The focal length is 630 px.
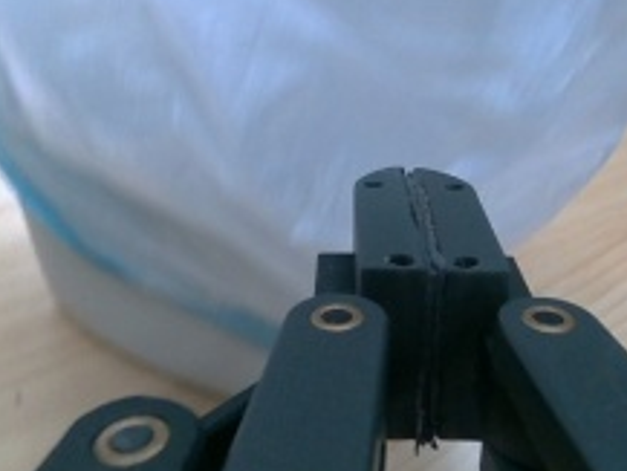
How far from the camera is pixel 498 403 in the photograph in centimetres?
8.0

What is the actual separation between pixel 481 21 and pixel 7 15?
108mm

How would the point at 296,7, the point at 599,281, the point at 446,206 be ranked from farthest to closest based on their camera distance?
the point at 599,281, the point at 296,7, the point at 446,206

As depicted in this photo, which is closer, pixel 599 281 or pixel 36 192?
pixel 36 192

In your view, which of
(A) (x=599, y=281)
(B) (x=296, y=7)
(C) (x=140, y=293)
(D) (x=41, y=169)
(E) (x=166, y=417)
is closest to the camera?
(E) (x=166, y=417)

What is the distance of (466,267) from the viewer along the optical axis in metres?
0.084

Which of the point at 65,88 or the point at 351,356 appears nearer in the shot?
the point at 351,356

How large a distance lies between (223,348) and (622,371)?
191 mm

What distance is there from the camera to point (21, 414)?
0.258m

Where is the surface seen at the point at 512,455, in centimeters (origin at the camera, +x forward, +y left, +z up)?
(7.7, -2.5, -2.8)

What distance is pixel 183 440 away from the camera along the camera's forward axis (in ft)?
0.203

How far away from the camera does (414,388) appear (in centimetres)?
9.0

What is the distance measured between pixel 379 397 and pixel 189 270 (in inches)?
5.53

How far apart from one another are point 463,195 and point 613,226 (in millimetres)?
316

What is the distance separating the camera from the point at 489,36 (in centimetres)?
14.4

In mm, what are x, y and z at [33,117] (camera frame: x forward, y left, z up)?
(160, 68, 29)

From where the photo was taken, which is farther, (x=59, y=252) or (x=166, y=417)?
(x=59, y=252)

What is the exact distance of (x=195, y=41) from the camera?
0.137 metres

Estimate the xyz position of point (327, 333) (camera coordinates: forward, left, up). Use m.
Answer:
(0.074, -0.002, -0.011)

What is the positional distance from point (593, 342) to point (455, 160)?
3.98 inches

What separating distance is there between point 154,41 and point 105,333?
171 mm

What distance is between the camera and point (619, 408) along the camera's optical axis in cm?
5.9

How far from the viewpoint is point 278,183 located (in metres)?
0.152
